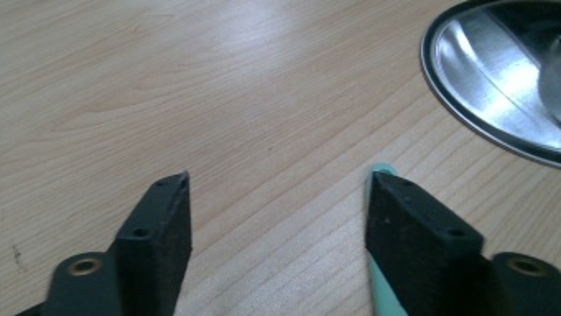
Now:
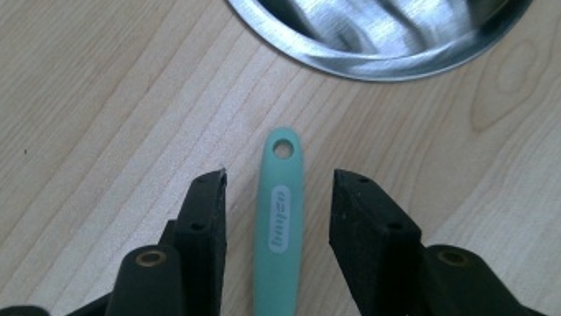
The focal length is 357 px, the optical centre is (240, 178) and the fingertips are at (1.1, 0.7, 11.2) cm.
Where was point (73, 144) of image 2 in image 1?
[306, 153]
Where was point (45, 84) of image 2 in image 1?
[295, 113]
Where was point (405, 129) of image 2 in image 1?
out of view
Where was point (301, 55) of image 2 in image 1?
[494, 137]
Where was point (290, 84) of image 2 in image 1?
[486, 155]
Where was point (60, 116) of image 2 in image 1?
[301, 133]
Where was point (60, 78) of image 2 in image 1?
[306, 112]
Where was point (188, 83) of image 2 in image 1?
[403, 135]
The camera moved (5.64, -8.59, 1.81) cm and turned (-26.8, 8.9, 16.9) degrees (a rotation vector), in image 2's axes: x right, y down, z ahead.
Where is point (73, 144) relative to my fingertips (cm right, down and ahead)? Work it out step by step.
Match in image 1: (306, 153)
Lens distortion: small
Without the rotation = (306, 153) rotated by (26.8, -8.9, -16.9) degrees = (217, -44)
Shift in y = -44 - 144 = -188 px
Pixels from centre = -44 - 178 = -222 px
Depth = (focal length * move down - pixels from centre * move ahead) / shift = (357 * (-8.59) - (-222) * 1.81) / (-188) = (-3066.63 - (-401.82)) / (-188) = -2664.81 / (-188) = 14.2 cm
Right of the camera = (x - centre x) * depth / focal length = (73 - 240) * 14.2 / 357 = -6.6 cm
Down from the camera = (y - centre y) * depth / focal length = (144 - 178) * 14.2 / 357 = -1.4 cm
Offset = (right, down, depth) - fingertips = (-6.6, -1.4, 14.2) - (1.1, 0.7, 11.2) = (-7.7, -2.1, 3.0) cm
Between the fingers? no
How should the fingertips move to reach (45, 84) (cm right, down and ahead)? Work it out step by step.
Match in image 1: (295, 113)
Lens distortion: small
Without the rotation = (295, 113) rotated by (26.8, -8.9, -16.9) degrees = (190, -97)
Shift in y = -97 - 84 = -181 px
Pixels from centre = -97 - 178 = -275 px
Depth = (focal length * move down - pixels from centre * move ahead) / shift = (357 * (-8.59) - (-275) * 1.81) / (-181) = (-3066.63 - (-497.75)) / (-181) = -2568.88 / (-181) = 14.2 cm
Right of the camera = (x - centre x) * depth / focal length = (45 - 240) * 14.2 / 357 = -7.8 cm
Down from the camera = (y - centre y) * depth / focal length = (84 - 178) * 14.2 / 357 = -3.7 cm
Offset = (right, down, depth) - fingertips = (-7.8, -3.7, 14.2) - (1.1, 0.7, 11.2) = (-8.9, -4.4, 3.0) cm
Between the fingers? no
